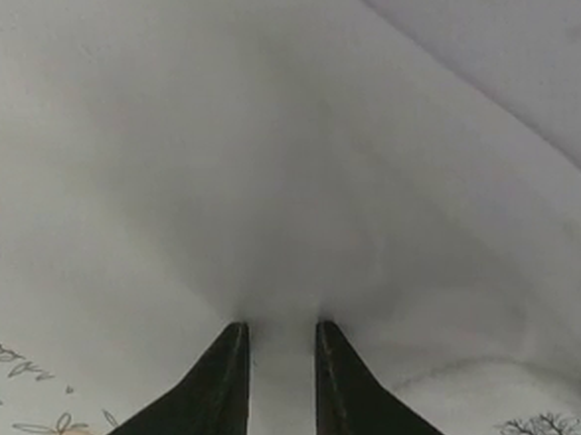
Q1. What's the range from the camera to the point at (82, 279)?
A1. 15.0 cm

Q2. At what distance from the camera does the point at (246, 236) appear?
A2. 13.8 cm

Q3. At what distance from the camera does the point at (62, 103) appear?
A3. 12.5 cm

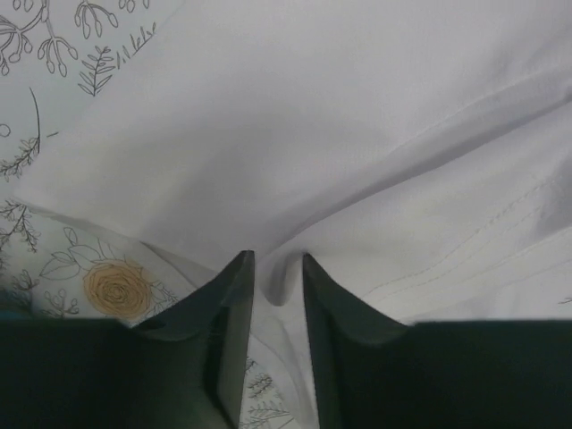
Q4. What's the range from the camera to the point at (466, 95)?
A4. 14.3 cm

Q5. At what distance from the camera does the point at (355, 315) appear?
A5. 8.2 cm

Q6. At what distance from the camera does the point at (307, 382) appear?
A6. 21.0 cm

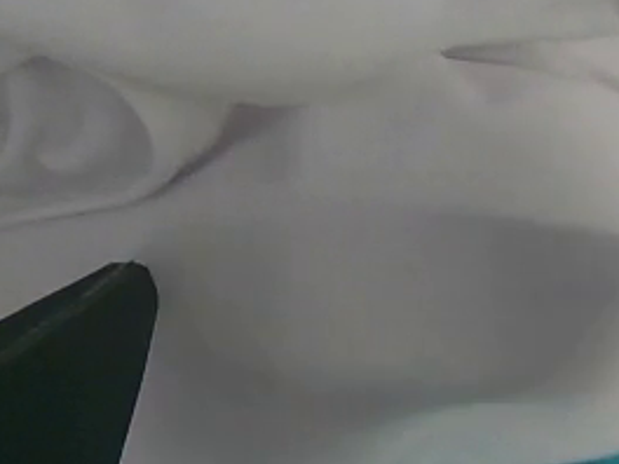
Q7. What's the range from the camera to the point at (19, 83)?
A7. 17.0 cm

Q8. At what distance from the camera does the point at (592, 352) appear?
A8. 16.2 cm

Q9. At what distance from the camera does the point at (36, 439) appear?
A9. 11.4 cm

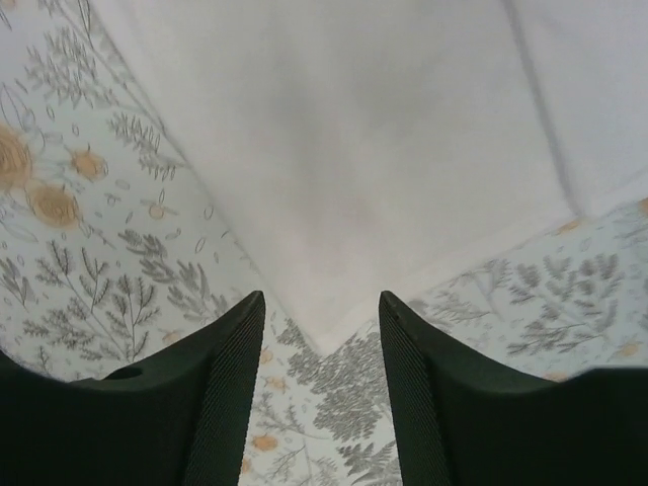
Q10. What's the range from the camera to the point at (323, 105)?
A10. 23.6 cm

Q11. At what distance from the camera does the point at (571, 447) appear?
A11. 3.8 cm

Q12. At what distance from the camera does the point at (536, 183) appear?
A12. 26.2 cm

